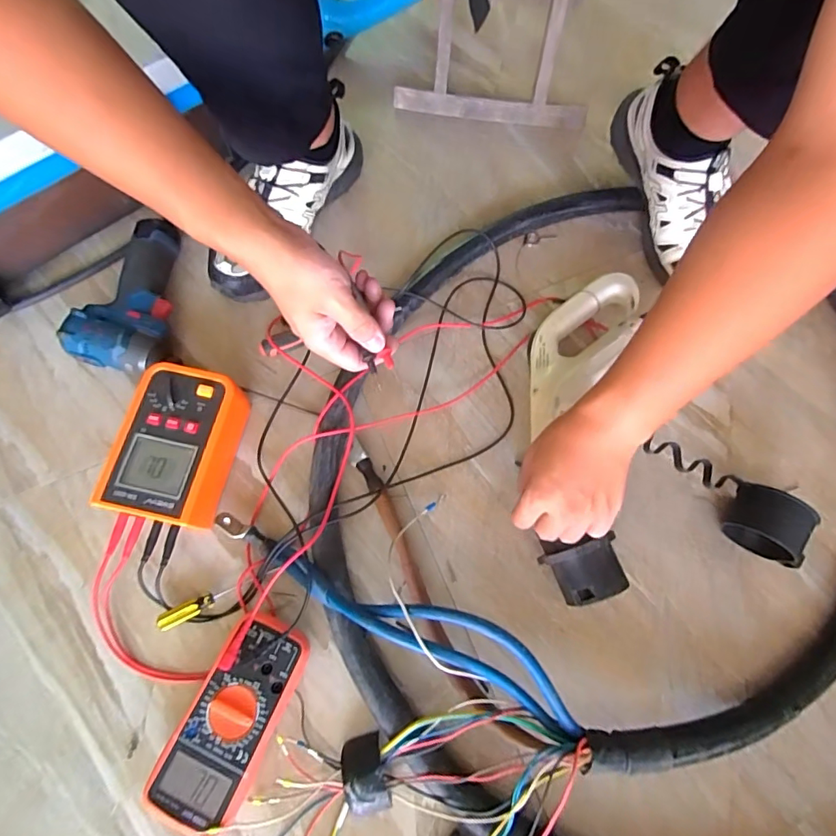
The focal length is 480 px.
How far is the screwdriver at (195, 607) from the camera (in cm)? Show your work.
Opposite edges: (155, 625), (235, 590)
Real span across the line of sight ≈ 8.7 cm
Span in pixels = √((235 - 155)² + (625 - 590)²) = 87 px
Distance = focal length · real span / span in pixels = 480 · 8.7 / 87 = 48.0 cm
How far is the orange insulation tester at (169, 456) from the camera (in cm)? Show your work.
Opposite edges: (199, 368), (149, 518)
Real span across the line of sight ≈ 16.9 cm
Span in pixels = √((199 - 149)² + (518 - 368)²) = 158 px
Distance = focal length · real span / span in pixels = 480 · 16.9 / 158 = 51.3 cm
